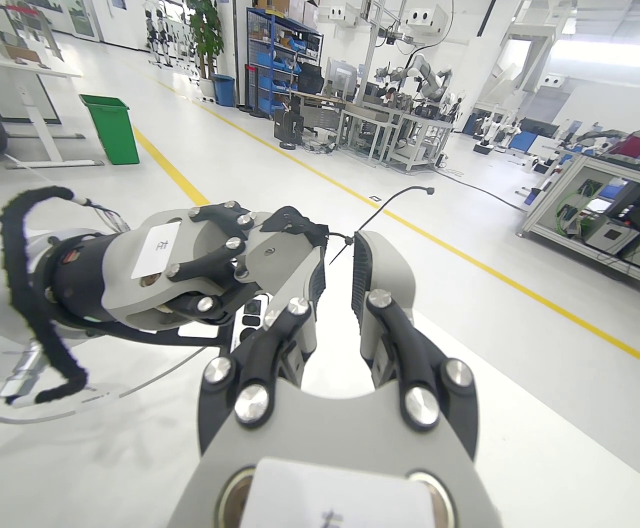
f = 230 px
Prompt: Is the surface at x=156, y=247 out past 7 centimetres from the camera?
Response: Yes.

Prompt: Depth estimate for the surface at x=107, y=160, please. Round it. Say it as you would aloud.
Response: One hundred ninety-seven centimetres.

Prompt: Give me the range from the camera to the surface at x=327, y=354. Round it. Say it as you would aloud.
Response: Thirty-three centimetres.

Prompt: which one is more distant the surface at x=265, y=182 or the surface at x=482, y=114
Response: The surface at x=482, y=114.

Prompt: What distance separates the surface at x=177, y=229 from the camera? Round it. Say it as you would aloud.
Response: Fourteen centimetres.

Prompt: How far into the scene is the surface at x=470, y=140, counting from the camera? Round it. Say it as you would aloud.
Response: Six hundred five centimetres.

